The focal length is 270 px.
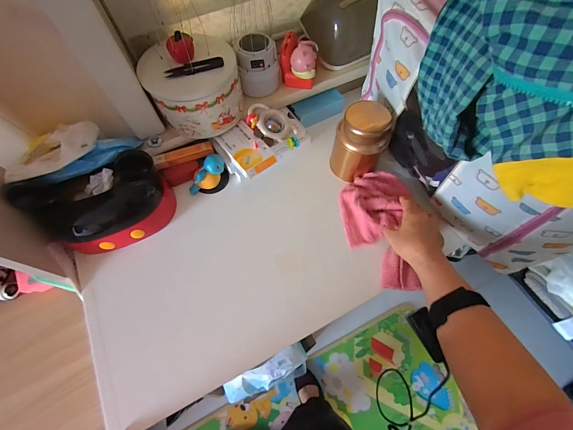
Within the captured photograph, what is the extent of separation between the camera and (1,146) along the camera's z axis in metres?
0.424

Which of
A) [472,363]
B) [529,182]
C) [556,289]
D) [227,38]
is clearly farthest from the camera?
[556,289]

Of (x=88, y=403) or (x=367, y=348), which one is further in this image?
(x=367, y=348)

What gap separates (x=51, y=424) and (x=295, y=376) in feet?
2.732

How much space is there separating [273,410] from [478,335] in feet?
3.425

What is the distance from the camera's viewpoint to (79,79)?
1.365 ft

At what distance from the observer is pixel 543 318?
3.317 ft

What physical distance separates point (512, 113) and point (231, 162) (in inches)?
16.98

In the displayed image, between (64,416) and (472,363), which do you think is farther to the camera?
(64,416)

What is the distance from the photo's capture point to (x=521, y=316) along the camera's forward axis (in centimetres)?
110.0

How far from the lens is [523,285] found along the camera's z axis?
3.448 feet

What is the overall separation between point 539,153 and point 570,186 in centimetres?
3.9

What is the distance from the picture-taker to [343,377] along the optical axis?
3.731 ft

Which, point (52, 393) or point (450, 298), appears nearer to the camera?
point (450, 298)

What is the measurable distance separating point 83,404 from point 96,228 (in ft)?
1.035

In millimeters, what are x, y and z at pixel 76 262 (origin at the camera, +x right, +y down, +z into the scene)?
(-380, 85, 489)

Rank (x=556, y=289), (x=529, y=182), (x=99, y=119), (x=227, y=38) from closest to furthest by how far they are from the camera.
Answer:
(x=529, y=182), (x=99, y=119), (x=227, y=38), (x=556, y=289)

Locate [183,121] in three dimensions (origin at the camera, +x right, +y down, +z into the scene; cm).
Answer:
(-18.8, -17.1, 49.3)

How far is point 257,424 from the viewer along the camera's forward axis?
1064mm

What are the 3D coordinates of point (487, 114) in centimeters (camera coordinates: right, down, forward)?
(19.3, -9.6, 26.0)

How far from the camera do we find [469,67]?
0.858 feet

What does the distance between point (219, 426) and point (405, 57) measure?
4.293 feet

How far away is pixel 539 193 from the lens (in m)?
0.254
